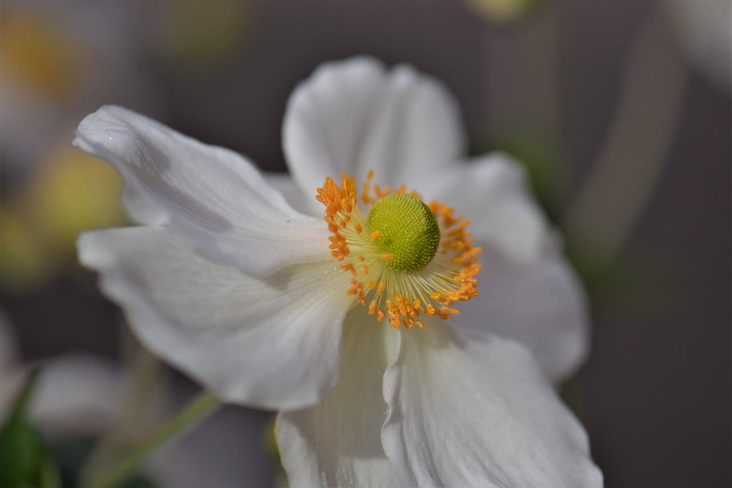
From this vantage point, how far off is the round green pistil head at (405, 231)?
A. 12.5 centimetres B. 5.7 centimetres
A
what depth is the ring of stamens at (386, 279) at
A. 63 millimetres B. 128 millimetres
B
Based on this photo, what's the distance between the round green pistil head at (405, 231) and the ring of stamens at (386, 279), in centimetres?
0.7 centimetres
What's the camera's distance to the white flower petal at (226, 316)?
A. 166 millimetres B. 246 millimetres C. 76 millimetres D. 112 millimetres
D
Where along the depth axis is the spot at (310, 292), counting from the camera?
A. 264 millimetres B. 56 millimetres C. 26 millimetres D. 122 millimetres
D
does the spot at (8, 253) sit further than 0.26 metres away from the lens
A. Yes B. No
B
